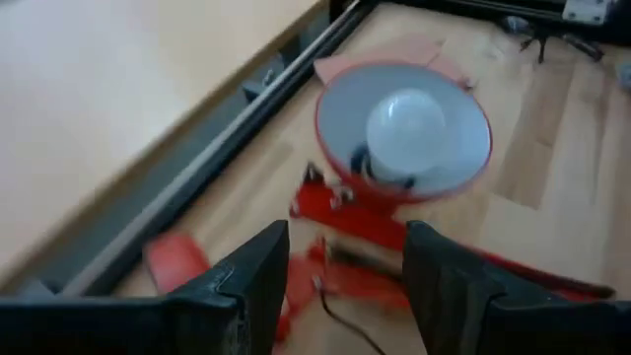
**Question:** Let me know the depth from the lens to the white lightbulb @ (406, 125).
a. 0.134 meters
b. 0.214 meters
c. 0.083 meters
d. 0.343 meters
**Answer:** b

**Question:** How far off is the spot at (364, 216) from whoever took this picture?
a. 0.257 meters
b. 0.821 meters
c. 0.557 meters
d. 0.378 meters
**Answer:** a

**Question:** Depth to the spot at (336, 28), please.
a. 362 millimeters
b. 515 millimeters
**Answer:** b

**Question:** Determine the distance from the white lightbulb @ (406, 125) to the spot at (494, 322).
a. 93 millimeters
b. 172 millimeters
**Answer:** b

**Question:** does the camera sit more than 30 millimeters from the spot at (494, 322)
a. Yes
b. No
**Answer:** a

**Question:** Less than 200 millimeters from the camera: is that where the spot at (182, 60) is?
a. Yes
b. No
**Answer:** b

